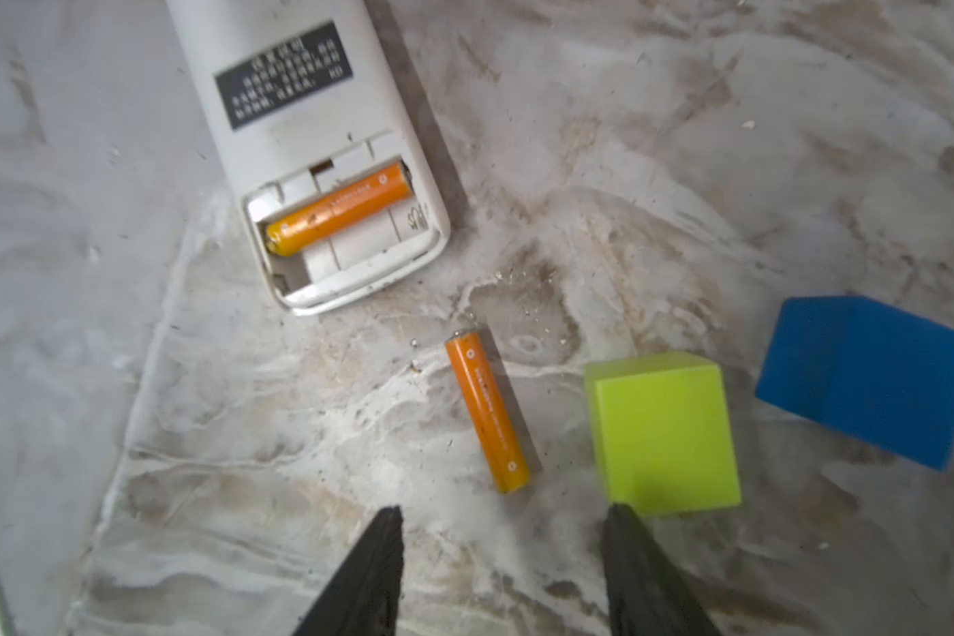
From the camera's angle, does the orange battery at pixel <467, 356> head right if it's pushed at the green cube at pixel <662, 438>?
Answer:
yes
After a 90-degree counterclockwise rotation of the image, is the orange battery at pixel <467, 356> positioned below or above the green cube at pixel <662, 438>?
Answer:
below
